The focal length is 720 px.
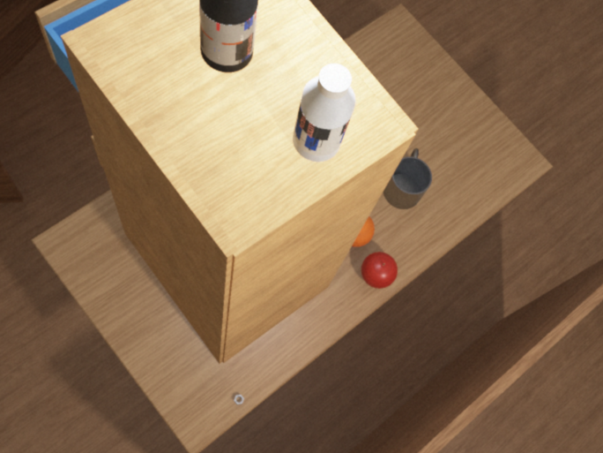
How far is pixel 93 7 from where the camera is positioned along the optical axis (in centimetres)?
100.0

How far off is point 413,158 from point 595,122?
4.409ft

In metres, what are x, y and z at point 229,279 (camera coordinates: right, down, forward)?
(-0.081, 0.060, 0.817)

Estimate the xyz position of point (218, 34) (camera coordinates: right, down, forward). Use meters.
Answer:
(-0.085, -0.195, 0.741)

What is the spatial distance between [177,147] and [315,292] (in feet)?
2.078

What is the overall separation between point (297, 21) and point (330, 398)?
4.664ft

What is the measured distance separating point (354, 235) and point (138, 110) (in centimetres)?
43.5

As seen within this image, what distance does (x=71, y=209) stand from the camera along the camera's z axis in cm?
216.1

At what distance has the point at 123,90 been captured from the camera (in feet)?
2.565

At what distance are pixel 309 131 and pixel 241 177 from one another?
9.3 centimetres

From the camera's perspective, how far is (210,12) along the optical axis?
2.344 feet

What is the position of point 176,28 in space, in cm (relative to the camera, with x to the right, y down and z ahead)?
(-14.0, -22.1, 81.6)

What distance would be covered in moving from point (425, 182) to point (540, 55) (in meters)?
1.359

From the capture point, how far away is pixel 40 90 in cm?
228.3

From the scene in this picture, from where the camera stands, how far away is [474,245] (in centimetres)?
227.7

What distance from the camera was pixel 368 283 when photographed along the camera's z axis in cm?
138.0

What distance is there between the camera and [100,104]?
0.829m

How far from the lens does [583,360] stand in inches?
86.12
